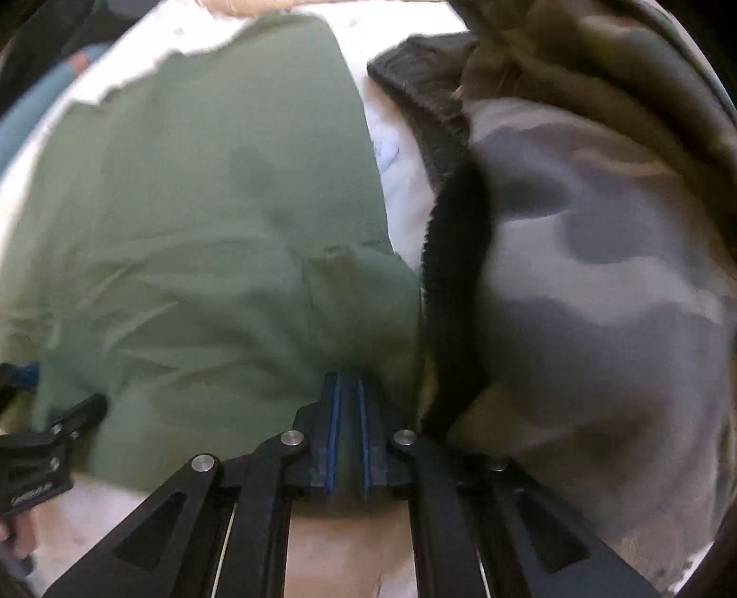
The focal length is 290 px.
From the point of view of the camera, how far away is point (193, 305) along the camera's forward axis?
0.12 m

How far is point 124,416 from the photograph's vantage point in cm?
11.0

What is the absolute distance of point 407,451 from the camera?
0.07m

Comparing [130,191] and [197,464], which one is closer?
[197,464]

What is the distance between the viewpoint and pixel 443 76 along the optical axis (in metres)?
0.16

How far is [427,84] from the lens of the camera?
161 mm

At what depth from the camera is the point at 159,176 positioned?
0.14m

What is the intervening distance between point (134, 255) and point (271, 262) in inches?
3.50

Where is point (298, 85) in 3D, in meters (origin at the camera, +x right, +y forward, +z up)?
(-0.048, 0.164, 0.154)

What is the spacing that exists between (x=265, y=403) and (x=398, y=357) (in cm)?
6.2

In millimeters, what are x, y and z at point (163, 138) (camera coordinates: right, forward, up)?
(-143, 146, 117)

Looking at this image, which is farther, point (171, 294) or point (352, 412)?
point (171, 294)

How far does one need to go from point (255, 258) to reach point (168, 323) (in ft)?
0.19

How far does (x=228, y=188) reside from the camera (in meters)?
0.14

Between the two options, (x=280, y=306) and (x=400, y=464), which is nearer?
(x=400, y=464)

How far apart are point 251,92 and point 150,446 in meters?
0.23

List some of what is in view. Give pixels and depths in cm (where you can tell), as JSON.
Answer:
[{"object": "pants", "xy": [199, 230], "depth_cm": 13.4}, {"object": "black band", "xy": [455, 278]}, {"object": "grey camouflage garment", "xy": [602, 278]}]

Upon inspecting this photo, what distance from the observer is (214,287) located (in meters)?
0.12
